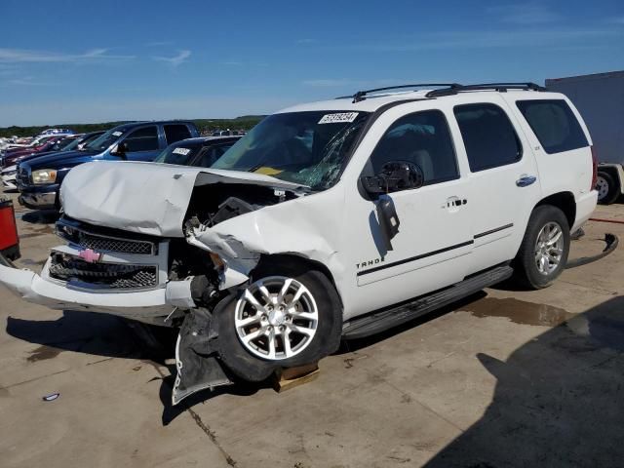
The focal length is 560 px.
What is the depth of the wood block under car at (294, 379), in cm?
368.9
